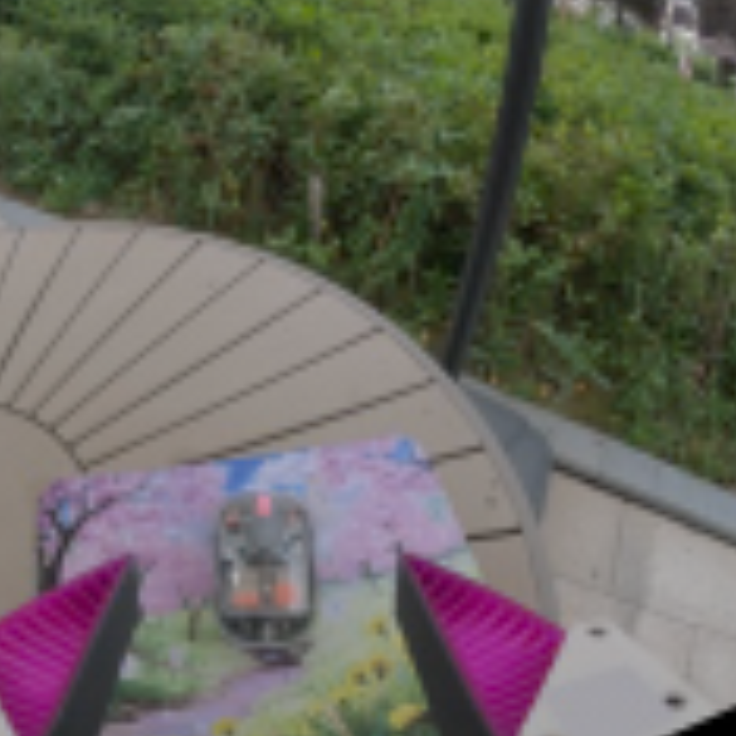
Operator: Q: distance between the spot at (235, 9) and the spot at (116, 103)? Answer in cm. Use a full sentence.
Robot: As the crow flies, the spot at (235, 9) to the spot at (116, 103) is 70.1 cm.
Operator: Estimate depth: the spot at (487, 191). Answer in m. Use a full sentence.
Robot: The spot at (487, 191) is at a depth of 0.815 m.
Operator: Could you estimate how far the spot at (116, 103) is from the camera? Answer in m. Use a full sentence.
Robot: Looking through the camera, the spot at (116, 103) is about 1.988 m away.
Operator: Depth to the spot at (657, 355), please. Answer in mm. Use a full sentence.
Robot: In this image, the depth of the spot at (657, 355) is roughly 1545 mm.
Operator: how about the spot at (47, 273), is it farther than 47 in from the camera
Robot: no
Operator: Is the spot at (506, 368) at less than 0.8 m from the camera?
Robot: no
